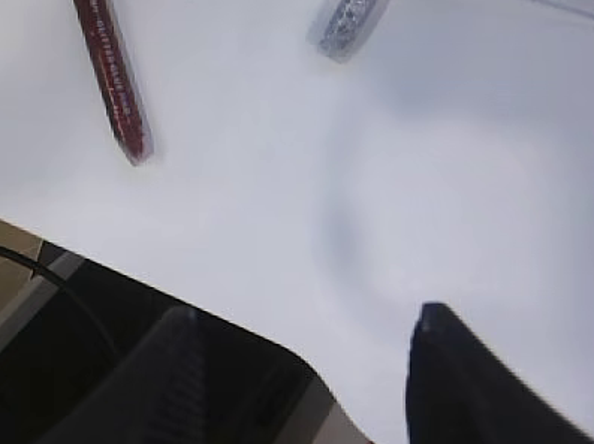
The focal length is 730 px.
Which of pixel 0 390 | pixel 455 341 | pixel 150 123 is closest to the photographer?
pixel 455 341

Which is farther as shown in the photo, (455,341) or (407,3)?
(407,3)

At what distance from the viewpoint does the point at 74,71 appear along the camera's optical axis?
36.2 cm

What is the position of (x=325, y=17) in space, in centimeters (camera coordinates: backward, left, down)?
(-33.4, -1.3, -9.5)

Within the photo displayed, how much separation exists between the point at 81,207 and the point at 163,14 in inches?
4.10

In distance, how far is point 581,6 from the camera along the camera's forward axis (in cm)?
31.1

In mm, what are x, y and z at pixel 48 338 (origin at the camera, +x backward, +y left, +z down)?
(-626, 207, 97)

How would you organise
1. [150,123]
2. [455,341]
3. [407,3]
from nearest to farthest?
[455,341]
[407,3]
[150,123]

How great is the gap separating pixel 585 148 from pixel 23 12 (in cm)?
27.6

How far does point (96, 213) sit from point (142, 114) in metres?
0.055

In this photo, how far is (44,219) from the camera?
1.229 feet

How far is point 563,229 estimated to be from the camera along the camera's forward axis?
12.77 inches

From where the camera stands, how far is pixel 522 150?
1.062ft

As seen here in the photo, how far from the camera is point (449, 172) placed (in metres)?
0.331

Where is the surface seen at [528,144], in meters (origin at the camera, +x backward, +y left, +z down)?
(-0.323, -0.103, -0.035)

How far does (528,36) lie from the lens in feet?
1.041

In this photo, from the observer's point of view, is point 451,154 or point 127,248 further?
point 127,248

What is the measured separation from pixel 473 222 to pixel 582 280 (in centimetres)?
5.3

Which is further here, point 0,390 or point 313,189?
point 0,390

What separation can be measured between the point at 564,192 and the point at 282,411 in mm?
576

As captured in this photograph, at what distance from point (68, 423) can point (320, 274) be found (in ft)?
0.876

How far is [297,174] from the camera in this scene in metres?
0.346

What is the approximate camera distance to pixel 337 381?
13.94 inches
